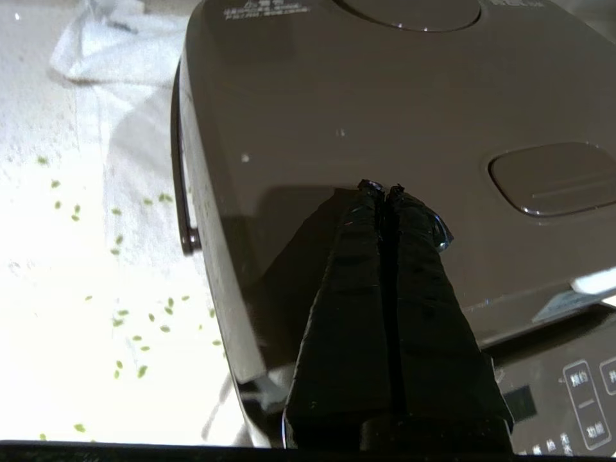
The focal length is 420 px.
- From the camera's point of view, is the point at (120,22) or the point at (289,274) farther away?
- the point at (120,22)
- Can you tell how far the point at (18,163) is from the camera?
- 39.2cm
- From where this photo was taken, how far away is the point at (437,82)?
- 22.5cm
